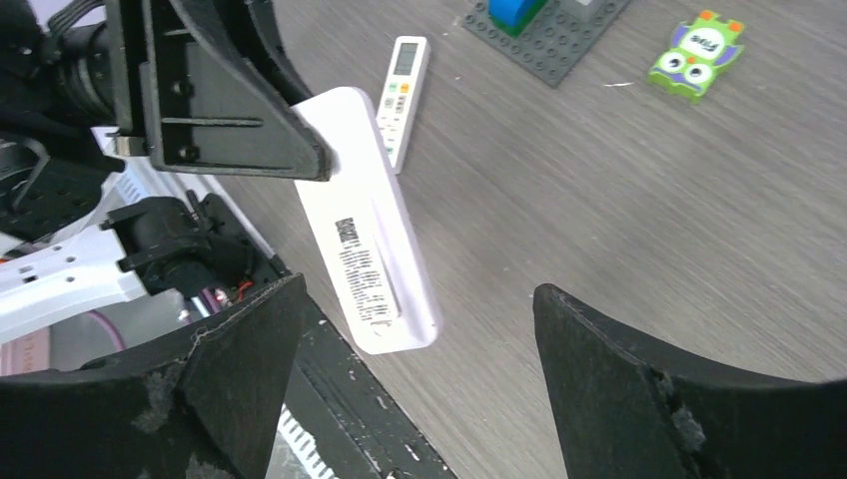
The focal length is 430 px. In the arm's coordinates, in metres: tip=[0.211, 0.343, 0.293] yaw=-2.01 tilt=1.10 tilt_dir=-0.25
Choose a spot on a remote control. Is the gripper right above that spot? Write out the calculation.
Remote control: at (410, 57)
Where the gripper would land: (527, 310)
Error right in the picture ~ -0.109 m
Error up in the picture ~ 0.268 m
Picture right, in the arm's axes = (cos(yaw), sin(yaw)) = (cos(-2.01), sin(-2.01)) = (-0.425, -0.905)
Picture up, in the arm's axes = (-sin(yaw), cos(yaw)) = (0.905, -0.425)
Move = error right * picture right + error up * picture up = -0.109 * (-0.425, -0.905) + 0.268 * (0.905, -0.425) = (0.289, -0.015) m
Goal = tip + move = (0.211, 0.343) + (0.289, -0.015) = (0.500, 0.328) m
Distance to move = sqrt(0.289**2 + (-0.015)**2) = 0.289 m
Lined up (within 0.02 m)? 0.289 >= 0.02, so no
